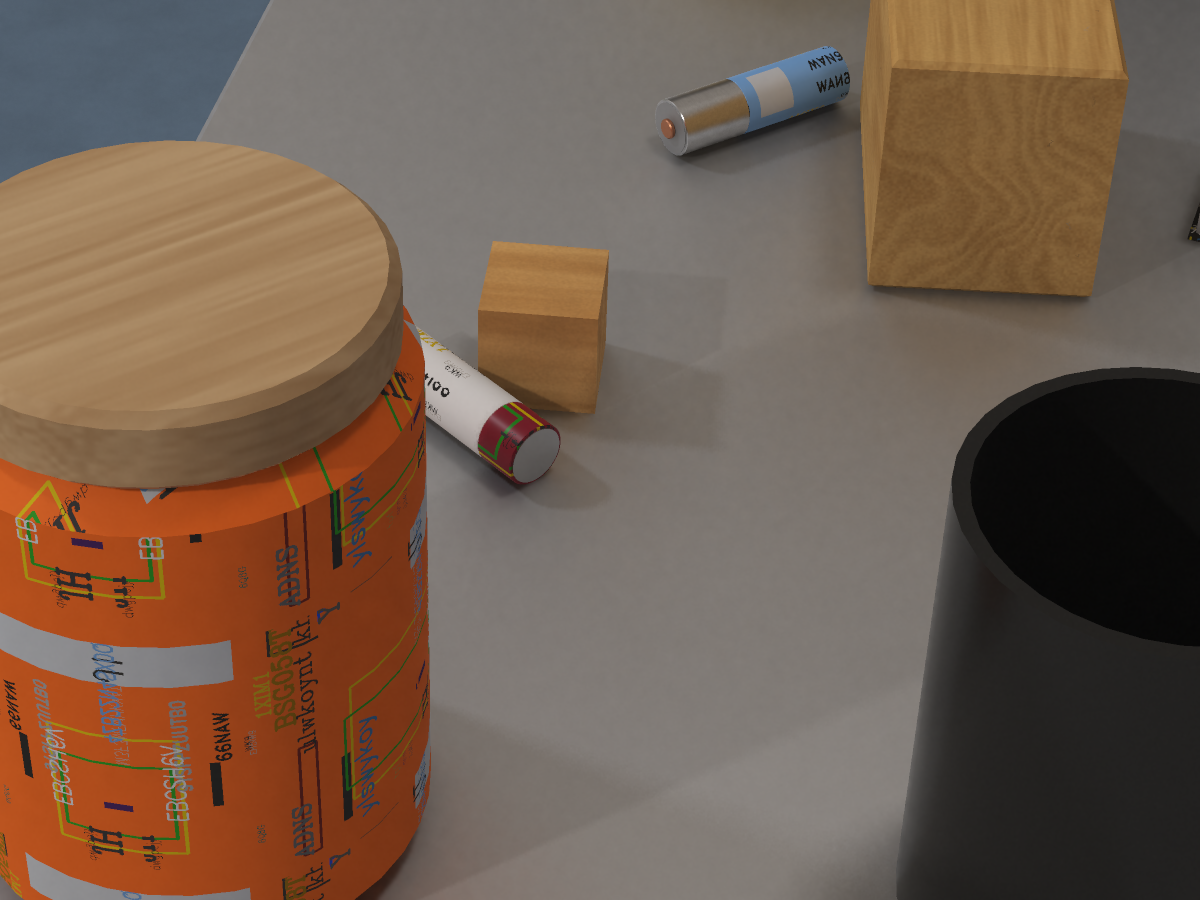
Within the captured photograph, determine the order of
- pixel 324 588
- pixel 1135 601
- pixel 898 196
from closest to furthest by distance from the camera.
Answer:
pixel 324 588 < pixel 1135 601 < pixel 898 196

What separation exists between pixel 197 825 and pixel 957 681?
0.126m

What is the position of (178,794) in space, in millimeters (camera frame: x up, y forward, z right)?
(-56, 449, -69)

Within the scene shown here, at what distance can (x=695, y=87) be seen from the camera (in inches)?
27.73

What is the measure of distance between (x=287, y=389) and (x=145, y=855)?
0.309 feet

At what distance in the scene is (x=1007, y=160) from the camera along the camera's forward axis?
2.016 feet

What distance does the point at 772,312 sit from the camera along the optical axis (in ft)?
2.069

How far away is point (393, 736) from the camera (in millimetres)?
471

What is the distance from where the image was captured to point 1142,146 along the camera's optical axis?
2.260 feet

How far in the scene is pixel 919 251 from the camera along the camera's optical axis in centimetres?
63.1

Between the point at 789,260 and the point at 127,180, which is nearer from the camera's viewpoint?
the point at 127,180

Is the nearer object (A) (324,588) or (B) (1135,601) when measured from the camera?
(A) (324,588)

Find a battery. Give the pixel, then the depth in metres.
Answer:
[486,416], 0.578 metres

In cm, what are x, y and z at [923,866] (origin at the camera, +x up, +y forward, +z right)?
(-7.2, 47.6, 5.6)

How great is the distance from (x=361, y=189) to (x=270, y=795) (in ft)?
0.792

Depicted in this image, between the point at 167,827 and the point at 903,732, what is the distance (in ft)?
0.488

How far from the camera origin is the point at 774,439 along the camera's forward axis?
0.595 m

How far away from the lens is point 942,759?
458mm
